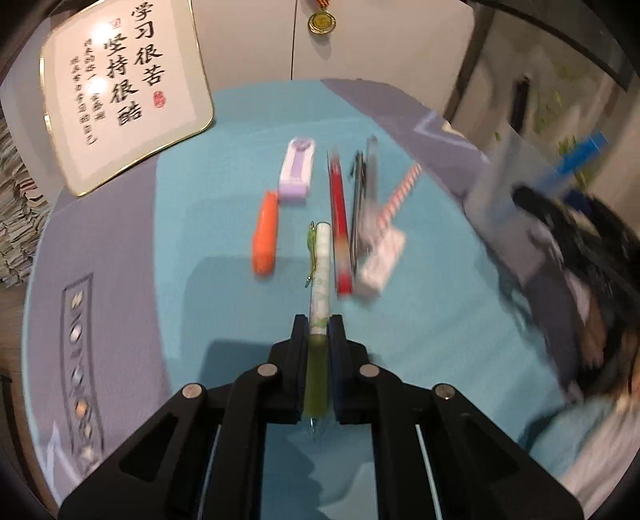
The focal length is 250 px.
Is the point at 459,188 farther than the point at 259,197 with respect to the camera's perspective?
Yes

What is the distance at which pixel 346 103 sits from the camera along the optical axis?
28.8 centimetres

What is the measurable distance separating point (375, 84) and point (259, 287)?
17.36 inches

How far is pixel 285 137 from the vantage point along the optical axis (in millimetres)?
223

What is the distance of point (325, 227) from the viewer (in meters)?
0.158

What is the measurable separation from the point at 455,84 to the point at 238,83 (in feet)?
2.182

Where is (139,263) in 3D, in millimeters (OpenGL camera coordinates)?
(-126, -1, -137)

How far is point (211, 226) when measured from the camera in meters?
0.159

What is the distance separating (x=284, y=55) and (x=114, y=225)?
51.7 centimetres

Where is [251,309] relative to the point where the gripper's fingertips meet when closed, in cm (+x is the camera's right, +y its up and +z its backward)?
(-3.9, 0.8, 0.0)

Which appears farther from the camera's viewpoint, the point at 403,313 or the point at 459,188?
the point at 459,188

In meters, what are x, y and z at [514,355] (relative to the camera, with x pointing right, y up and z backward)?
(0.137, -0.067, -0.124)

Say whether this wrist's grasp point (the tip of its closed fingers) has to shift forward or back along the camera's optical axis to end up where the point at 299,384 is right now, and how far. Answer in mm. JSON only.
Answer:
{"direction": "back", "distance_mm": 56}

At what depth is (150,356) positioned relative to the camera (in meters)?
0.107

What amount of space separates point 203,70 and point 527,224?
34.4 centimetres

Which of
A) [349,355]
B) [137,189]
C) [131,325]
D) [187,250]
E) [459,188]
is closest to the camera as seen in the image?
[349,355]

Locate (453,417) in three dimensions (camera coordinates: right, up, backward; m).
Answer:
(0.038, -0.046, -0.053)

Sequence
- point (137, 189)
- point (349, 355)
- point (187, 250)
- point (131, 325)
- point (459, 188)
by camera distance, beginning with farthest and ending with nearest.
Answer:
point (459, 188), point (137, 189), point (187, 250), point (131, 325), point (349, 355)

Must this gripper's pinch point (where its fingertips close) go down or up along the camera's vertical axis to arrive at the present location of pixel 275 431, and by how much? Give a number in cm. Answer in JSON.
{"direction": "down", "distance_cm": 4.8}

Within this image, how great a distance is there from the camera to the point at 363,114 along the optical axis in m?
0.272

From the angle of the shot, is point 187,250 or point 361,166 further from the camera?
point 361,166

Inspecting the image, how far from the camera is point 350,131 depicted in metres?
0.241

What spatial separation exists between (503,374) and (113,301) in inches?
10.43

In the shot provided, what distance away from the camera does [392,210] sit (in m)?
0.174

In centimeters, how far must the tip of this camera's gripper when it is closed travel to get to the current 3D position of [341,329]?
2.6

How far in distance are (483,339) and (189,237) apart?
0.211m

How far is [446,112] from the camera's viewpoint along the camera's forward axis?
665 mm
